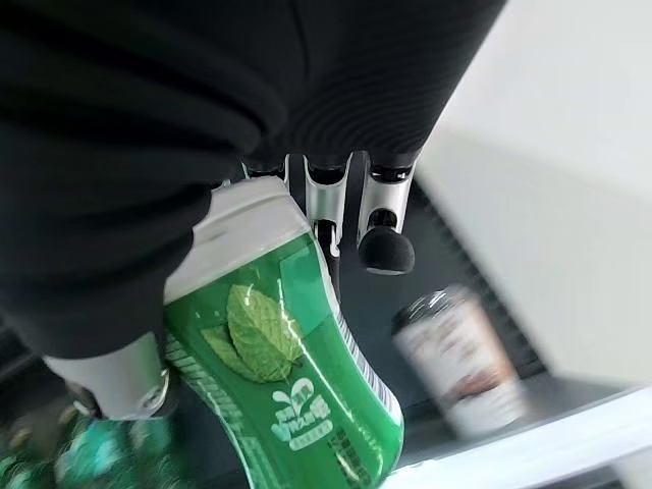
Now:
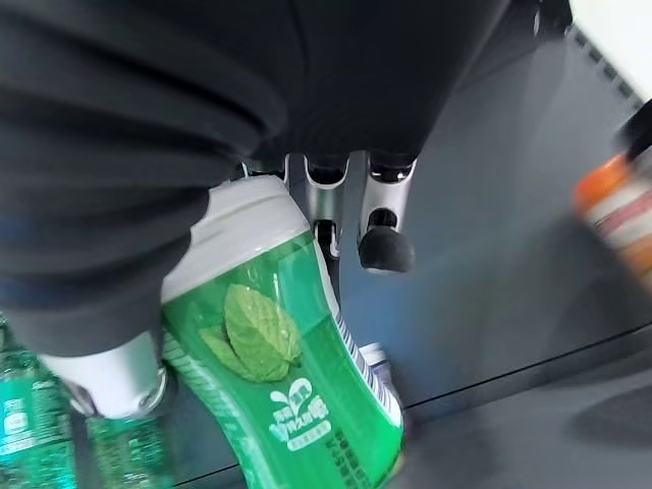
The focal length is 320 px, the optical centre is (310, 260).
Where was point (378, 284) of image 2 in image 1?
hidden
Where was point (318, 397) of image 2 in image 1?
moved
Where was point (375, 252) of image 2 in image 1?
on the gripper
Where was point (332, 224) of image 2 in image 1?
on the gripper
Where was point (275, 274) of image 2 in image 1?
moved
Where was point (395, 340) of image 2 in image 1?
hidden
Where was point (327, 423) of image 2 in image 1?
moved
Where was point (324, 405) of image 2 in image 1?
moved
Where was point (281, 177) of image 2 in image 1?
on the gripper
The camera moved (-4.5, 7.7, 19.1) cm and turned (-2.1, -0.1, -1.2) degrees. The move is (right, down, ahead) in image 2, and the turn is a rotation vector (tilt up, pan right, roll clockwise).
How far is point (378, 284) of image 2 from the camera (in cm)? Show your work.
Match in image 1: hidden, so can't triangulate
Estimated depth ≈ 35.7 cm
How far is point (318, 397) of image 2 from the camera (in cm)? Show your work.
Match in image 1: it moved, so can't triangulate
Estimated depth ≈ 8.4 cm
